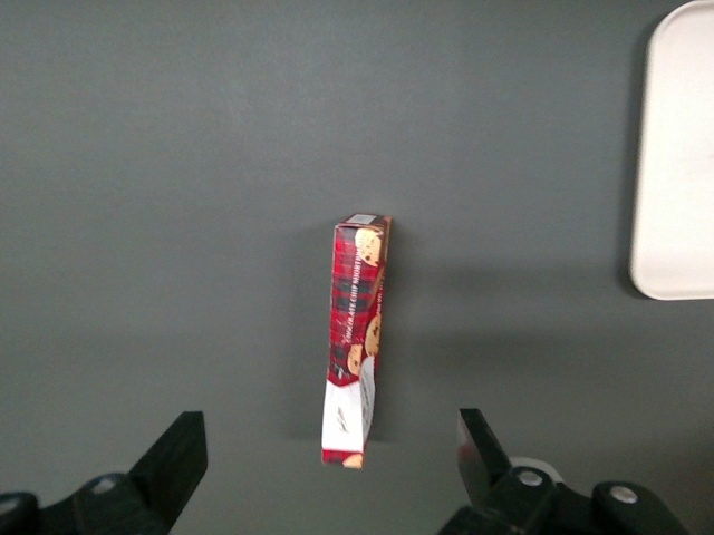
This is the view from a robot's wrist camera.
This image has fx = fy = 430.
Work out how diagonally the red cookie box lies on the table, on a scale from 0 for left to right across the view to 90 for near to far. 86 deg
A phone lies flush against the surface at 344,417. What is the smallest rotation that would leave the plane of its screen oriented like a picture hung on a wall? 87 deg
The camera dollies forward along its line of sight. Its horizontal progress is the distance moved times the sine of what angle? 14 deg
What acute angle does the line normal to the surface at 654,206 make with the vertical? 0 deg
